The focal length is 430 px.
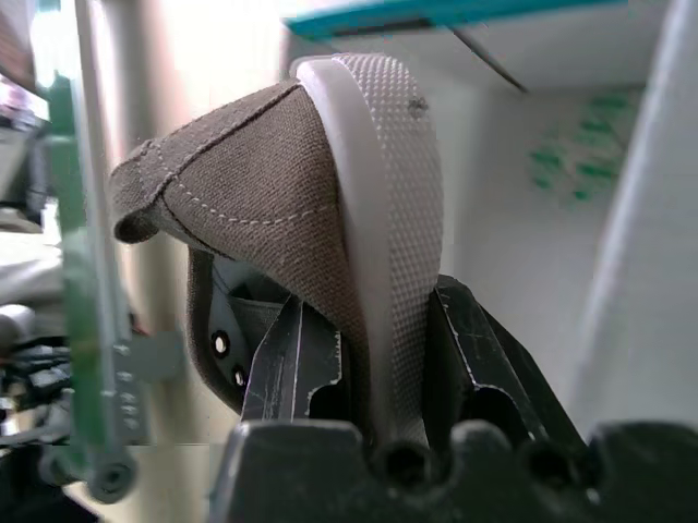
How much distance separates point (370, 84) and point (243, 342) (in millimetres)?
90

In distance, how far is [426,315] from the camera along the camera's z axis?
3.05 inches

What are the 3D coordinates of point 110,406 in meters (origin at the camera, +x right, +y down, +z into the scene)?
(-0.185, 0.116, 0.340)

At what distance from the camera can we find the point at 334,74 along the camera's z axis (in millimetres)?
76

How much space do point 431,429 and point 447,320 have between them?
0.021m

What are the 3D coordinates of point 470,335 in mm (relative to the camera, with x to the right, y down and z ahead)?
(20, 12, 69)

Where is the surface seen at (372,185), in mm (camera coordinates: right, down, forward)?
(5, -12, 70)

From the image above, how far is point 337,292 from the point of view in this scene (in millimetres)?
69

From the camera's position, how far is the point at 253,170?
0.076 m

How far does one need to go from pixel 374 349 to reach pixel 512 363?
21 mm

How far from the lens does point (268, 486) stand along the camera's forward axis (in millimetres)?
52

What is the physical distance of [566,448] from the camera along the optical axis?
0.197 ft

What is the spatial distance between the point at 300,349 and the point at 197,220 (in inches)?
1.22

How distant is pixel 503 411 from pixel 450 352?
0.036ft

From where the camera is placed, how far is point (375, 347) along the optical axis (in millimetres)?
72

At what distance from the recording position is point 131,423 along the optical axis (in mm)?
349

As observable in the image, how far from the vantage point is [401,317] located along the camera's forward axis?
7.4 centimetres
